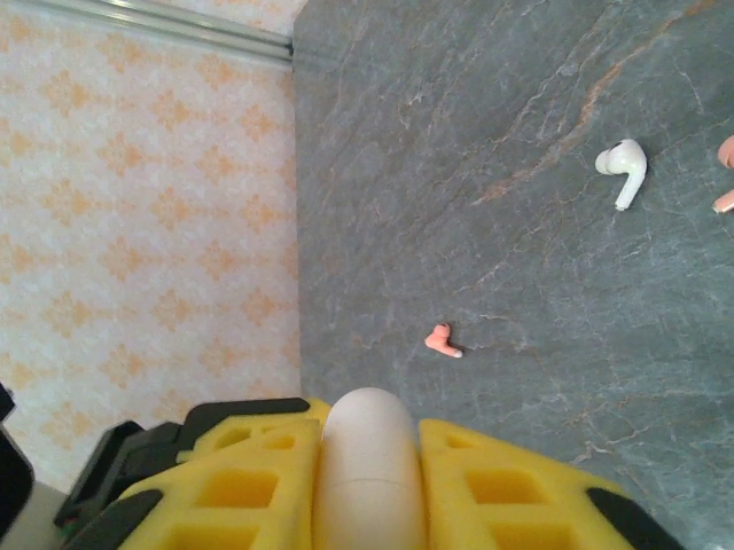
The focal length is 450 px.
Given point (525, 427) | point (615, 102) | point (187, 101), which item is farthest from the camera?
point (187, 101)

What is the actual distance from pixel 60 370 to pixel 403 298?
467 mm

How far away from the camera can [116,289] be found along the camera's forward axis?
597 millimetres

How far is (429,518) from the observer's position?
76 millimetres

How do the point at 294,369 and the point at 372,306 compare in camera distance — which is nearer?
the point at 372,306

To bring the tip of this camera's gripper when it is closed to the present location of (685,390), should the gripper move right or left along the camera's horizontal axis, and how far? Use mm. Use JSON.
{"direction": "right", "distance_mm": 139}

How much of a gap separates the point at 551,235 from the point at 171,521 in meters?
0.246

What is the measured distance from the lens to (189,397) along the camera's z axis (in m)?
0.638

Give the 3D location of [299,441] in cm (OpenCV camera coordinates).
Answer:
(-1.3, 3.0, 7.9)

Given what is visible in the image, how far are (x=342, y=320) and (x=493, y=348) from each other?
0.763 feet

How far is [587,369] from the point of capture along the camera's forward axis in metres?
0.240

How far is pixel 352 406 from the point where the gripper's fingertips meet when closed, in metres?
0.008

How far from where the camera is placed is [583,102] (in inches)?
9.43

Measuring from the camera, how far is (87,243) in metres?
0.582

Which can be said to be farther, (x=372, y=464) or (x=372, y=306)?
(x=372, y=306)

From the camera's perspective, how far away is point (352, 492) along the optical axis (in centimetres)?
7.9

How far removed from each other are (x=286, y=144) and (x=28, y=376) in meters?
0.471

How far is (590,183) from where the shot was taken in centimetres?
23.7

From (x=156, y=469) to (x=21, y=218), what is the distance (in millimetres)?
572

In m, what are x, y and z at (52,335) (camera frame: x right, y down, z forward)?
(-0.403, 0.081, 0.560)

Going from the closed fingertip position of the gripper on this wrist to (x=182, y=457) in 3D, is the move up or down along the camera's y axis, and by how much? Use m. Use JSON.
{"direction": "down", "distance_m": 0.020}

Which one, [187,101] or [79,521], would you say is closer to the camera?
[79,521]

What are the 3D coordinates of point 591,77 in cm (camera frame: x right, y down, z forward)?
(11.6, -10.3, 23.5)

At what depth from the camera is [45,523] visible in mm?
120

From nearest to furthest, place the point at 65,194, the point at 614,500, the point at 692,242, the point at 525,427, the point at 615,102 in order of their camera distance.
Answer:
the point at 614,500 → the point at 692,242 → the point at 615,102 → the point at 525,427 → the point at 65,194

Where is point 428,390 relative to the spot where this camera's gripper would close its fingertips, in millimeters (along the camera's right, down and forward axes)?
(46, 62, 271)

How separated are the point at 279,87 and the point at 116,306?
0.410m
